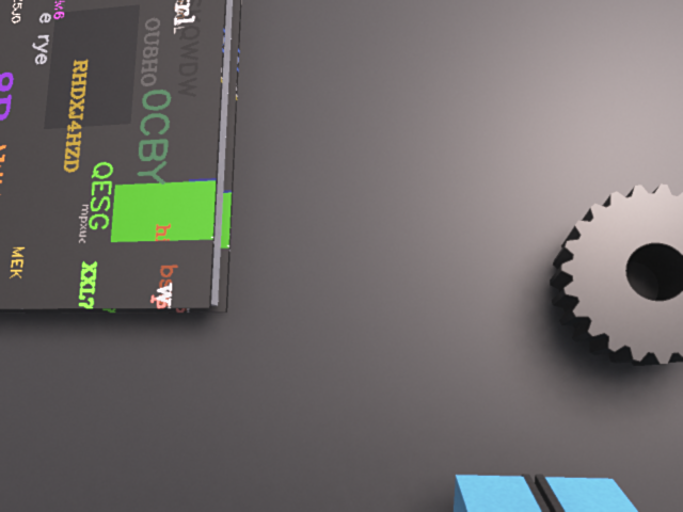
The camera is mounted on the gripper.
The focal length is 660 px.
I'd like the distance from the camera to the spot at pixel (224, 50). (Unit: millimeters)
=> approximately 157 millimeters
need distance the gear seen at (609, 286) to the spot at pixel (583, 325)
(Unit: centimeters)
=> approximately 1.2 centimeters
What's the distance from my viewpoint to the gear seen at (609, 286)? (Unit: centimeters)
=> approximately 11.6 centimeters
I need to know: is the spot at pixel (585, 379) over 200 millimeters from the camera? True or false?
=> false
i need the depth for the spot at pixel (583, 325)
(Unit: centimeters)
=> approximately 12.5 centimeters
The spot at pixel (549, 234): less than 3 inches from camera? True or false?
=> false
